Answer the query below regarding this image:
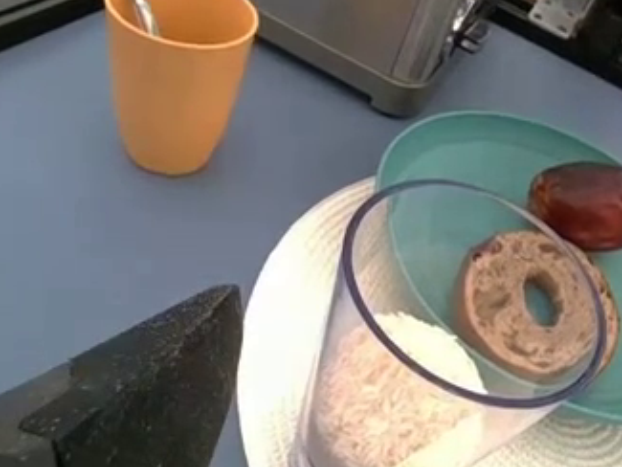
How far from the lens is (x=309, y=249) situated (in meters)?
0.38

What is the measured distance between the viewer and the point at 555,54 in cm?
65.4

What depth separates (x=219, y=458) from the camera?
0.29 metres

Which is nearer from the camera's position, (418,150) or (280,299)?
(280,299)

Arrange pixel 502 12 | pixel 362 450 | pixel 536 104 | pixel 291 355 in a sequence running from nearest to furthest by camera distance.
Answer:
pixel 362 450 < pixel 291 355 < pixel 536 104 < pixel 502 12

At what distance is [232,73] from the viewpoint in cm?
35.1

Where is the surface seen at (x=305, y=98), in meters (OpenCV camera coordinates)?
(-0.003, -0.106, 0.485)

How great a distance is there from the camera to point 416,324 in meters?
0.25

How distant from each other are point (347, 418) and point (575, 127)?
1.494ft

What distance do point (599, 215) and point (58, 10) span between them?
408 millimetres

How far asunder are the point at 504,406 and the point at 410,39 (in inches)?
13.64

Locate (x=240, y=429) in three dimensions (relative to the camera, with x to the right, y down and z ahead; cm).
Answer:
(-3.2, 9.0, 29.5)

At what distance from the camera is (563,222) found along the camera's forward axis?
39.3cm

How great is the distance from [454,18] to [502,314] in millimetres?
297

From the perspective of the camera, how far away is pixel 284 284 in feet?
1.17

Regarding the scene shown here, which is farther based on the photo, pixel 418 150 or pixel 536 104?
pixel 536 104

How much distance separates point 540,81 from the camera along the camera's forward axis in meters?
0.60
